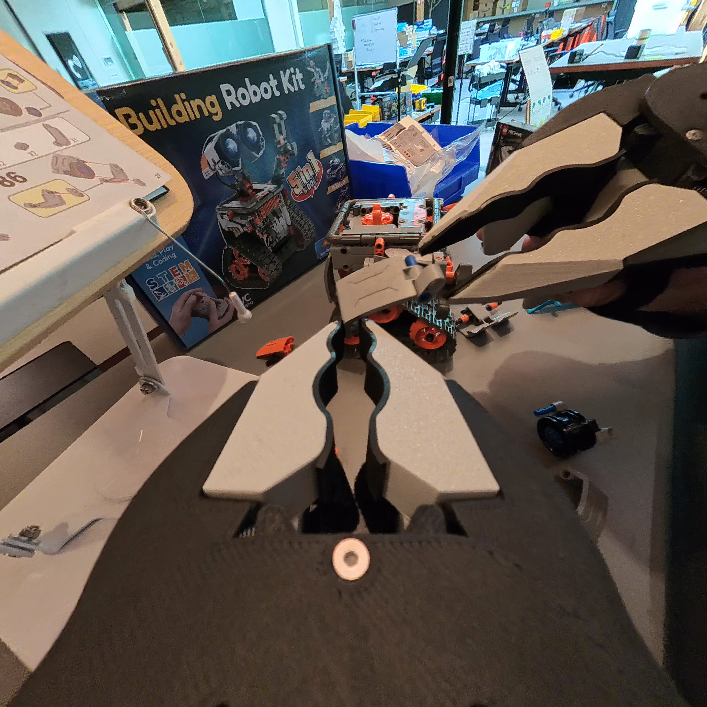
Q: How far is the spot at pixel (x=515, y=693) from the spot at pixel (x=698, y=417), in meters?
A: It comes to 0.287 meters.
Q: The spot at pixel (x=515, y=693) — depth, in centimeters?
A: Somewhere near 3.7 centimeters.
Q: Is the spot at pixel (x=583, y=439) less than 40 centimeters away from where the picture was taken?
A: Yes.
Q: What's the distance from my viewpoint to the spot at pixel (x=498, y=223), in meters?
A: Close to 0.158 meters.
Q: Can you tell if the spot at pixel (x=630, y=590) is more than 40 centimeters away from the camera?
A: No.
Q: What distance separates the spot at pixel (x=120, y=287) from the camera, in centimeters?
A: The depth is 19.8 centimeters.
